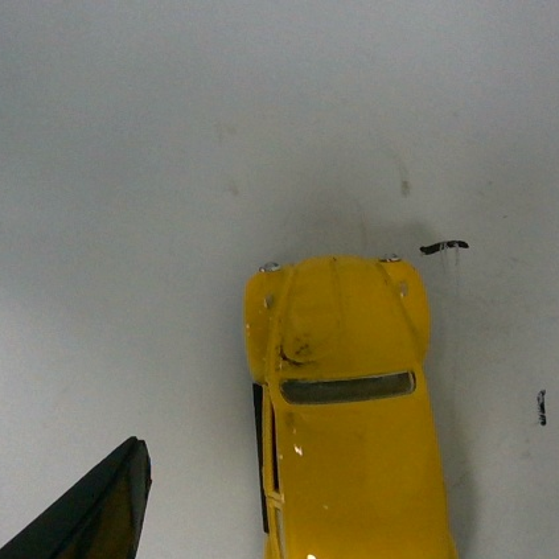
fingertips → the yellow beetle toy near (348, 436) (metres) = 0.010
